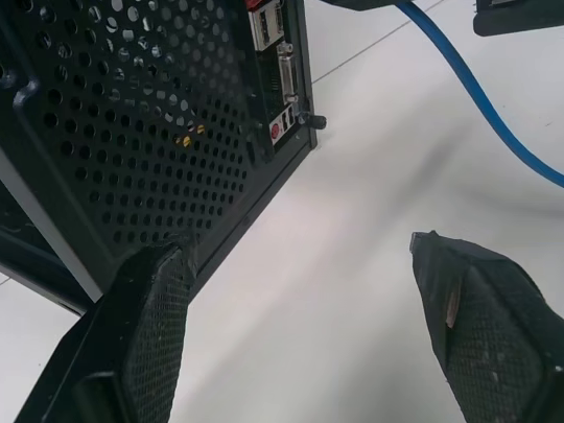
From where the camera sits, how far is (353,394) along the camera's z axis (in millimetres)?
166

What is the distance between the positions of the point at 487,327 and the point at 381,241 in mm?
159

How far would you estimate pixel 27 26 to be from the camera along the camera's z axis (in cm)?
11.5

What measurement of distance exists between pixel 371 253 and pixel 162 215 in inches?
4.36

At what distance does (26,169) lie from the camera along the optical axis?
125mm

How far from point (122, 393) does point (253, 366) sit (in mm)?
131

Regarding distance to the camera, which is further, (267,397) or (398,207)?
(398,207)

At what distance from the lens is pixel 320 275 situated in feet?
0.712

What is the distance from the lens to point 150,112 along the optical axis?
165 mm

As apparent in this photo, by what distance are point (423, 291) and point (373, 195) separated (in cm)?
16.4

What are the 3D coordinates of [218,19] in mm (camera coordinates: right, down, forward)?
(-29, -88, 187)

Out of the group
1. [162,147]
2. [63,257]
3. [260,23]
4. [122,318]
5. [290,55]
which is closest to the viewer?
[122,318]

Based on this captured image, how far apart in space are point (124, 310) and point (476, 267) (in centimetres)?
6.2

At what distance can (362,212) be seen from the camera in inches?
9.78

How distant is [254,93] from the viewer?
0.741ft

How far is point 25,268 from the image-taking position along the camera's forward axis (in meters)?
0.240

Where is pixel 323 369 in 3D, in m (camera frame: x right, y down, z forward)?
(0.018, 0.068, 0.177)

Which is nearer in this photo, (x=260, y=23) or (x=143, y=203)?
(x=143, y=203)

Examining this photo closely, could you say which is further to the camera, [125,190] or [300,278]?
[300,278]

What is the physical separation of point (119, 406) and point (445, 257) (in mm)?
67

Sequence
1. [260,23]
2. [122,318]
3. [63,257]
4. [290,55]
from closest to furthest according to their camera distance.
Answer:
[122,318] → [63,257] → [260,23] → [290,55]

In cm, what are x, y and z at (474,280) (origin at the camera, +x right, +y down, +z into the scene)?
(3.5, 1.2, 7.4)

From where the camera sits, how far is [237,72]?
0.209 meters
